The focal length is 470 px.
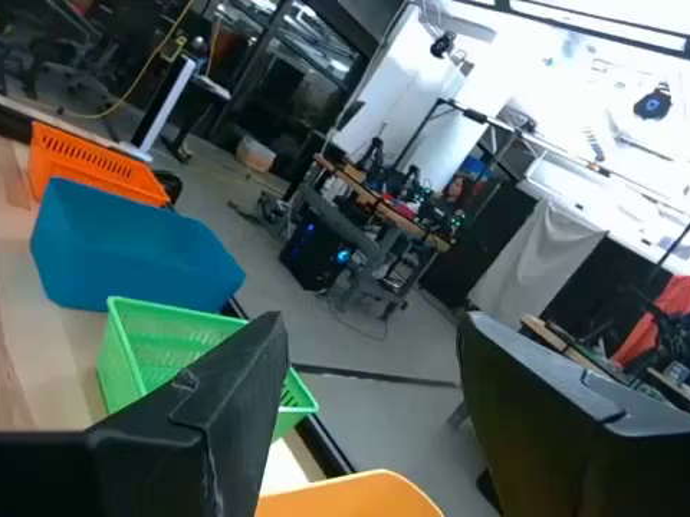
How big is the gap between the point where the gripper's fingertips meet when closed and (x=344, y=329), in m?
3.229

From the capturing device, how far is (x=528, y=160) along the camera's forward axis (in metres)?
4.347

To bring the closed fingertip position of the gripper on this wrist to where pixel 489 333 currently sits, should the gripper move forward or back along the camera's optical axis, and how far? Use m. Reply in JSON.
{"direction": "back", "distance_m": 0.018}

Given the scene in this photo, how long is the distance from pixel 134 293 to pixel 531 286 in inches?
150.37

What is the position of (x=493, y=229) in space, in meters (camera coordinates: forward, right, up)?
(4.002, 1.262, 0.253)

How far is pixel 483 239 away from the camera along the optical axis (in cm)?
402.9

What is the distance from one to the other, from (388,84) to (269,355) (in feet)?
13.828

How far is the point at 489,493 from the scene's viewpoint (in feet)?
7.773

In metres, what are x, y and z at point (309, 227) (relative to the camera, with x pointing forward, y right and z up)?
(3.683, -0.279, 0.245)

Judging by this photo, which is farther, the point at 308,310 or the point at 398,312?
the point at 398,312

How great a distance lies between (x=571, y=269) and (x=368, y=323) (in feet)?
5.507

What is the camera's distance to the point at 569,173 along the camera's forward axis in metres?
4.255

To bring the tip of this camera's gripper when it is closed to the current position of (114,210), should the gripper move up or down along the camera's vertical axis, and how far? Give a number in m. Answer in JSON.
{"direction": "up", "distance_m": 0.068}

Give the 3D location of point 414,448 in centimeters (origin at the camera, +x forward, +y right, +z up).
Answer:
(240.0, 35.4, -97.0)

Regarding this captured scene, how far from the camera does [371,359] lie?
311.4 cm

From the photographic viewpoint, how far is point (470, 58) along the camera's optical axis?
426.4 cm

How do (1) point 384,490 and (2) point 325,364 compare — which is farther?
(2) point 325,364

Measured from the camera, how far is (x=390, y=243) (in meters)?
3.462

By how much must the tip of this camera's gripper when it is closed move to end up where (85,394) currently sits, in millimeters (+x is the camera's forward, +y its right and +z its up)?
(213, -190, -78)

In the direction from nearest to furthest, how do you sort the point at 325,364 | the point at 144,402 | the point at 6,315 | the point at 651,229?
the point at 144,402 → the point at 6,315 → the point at 325,364 → the point at 651,229

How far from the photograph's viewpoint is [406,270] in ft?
13.310

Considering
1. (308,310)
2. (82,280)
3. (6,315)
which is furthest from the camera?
(308,310)

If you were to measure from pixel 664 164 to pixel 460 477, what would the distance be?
129.87 inches

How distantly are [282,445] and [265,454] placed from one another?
34.2 cm

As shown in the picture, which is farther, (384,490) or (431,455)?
(431,455)

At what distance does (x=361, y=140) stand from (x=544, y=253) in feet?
5.878

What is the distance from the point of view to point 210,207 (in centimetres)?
394.8
